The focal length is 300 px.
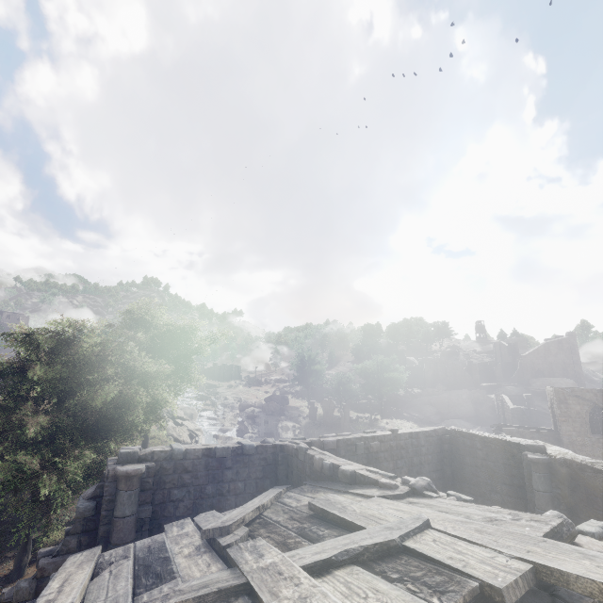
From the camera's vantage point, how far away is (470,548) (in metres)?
4.07

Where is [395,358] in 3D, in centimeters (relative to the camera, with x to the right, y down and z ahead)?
(1981, 1205, 6372)

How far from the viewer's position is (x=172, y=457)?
9914 millimetres

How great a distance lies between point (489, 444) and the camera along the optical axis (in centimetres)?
1434

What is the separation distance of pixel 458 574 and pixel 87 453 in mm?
11585

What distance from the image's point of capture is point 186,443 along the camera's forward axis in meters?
38.7

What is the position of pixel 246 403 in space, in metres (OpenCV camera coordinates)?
(-11.92, 22.10, 65.19)

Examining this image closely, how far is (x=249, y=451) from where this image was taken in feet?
36.5

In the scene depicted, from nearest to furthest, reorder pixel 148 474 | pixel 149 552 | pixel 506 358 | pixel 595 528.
pixel 595 528 < pixel 149 552 < pixel 148 474 < pixel 506 358

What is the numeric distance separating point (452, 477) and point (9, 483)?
18411 millimetres

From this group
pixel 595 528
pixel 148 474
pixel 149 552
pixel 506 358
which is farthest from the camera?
pixel 506 358

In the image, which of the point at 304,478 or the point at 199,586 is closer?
the point at 199,586

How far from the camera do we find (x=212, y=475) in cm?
1046

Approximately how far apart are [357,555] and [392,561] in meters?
0.49

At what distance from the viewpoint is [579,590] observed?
320 centimetres

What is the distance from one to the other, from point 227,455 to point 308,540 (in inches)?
240

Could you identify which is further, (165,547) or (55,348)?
(55,348)

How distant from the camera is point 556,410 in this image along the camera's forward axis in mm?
30750

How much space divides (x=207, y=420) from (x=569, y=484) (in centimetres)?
6377

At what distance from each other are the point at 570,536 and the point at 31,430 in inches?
539

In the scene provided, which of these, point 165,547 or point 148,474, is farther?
point 148,474

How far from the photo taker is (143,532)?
896 centimetres

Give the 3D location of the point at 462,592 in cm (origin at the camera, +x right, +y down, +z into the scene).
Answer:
(177, 320, 331)
